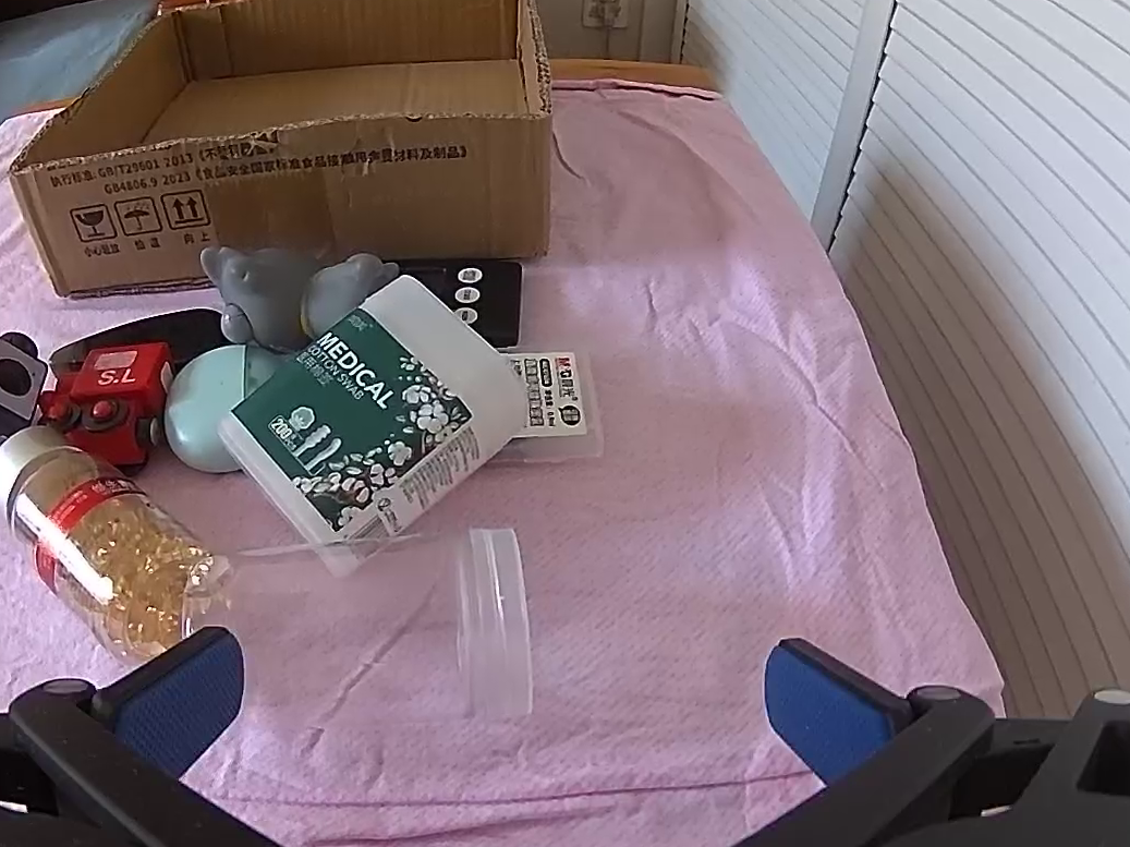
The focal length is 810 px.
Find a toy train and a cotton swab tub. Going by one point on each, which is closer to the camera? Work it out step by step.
Toy train: at (64, 402), depth: about 27.9 cm
Cotton swab tub: at (372, 423), depth: about 24.3 cm
Comparison: 24.3 < 27.9
Answer: cotton swab tub
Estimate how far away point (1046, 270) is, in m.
0.43
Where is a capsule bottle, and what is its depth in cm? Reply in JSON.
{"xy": [97, 544], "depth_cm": 21.8}
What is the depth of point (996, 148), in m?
0.46
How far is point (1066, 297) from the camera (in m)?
0.41
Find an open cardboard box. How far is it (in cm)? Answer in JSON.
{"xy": [306, 195], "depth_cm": 33.3}
